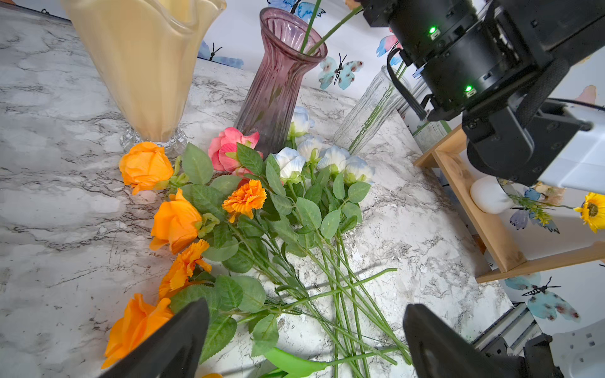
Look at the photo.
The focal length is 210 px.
The camera is separated from pixel (166, 54) by 20.3 centimetres.
Of pixel (475, 252) and pixel (164, 187), the lower depth value goes to pixel (164, 187).
From where the picture was taken, pixel (229, 183) is about 31.7 centimetres away.
From the look of it, pixel (525, 267) is 48.3 centimetres from the camera.
Looking at pixel (469, 260) and pixel (491, 88), the camera sits closer to pixel (491, 88).
The real-world distance between pixel (491, 88) and pixel (229, 183) is approximately 30.8 centimetres.
